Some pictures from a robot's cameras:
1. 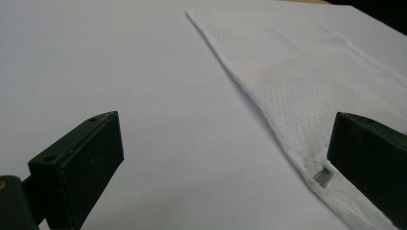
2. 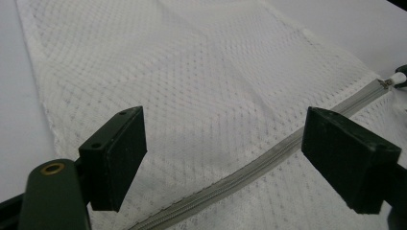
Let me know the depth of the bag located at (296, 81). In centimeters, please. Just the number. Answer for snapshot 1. 26.6
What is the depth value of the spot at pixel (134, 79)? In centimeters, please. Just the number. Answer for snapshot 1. 21.9
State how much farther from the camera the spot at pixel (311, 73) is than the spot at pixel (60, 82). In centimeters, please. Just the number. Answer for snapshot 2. 5.1
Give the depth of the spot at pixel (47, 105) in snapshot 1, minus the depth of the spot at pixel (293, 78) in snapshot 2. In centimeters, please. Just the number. -3.6
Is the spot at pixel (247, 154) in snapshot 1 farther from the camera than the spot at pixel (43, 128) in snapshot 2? yes
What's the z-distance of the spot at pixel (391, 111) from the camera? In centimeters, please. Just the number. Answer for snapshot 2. 20.6
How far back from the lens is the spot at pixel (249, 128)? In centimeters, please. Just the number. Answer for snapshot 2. 16.7
